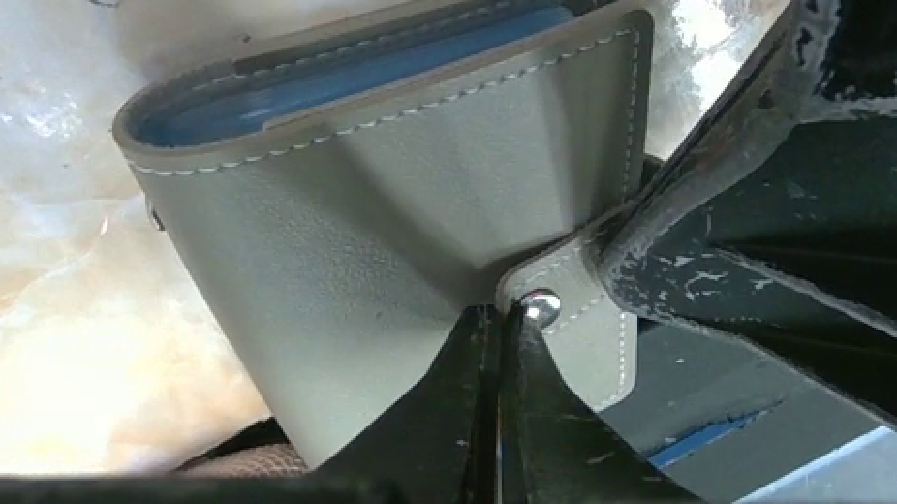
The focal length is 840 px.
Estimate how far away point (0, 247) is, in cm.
13.0
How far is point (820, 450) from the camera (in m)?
0.27
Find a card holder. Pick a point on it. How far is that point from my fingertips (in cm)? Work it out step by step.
Where the fingertips would meet: at (496, 336), depth ≈ 14.9 cm
Card holder: at (382, 163), depth ≈ 11.7 cm
Ahead = object depth − fingertip depth = 11.7 − 14.9 = -3.2 cm
Right of the fingertips ≈ -1.6 cm
Down from the fingertips ≈ -2.8 cm
Straight-line distance = √(ahead² + right² + down²) = √((-3.2)² + (-1.6)² + (-2.8)²) = 4.5 cm
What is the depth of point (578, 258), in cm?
14.5
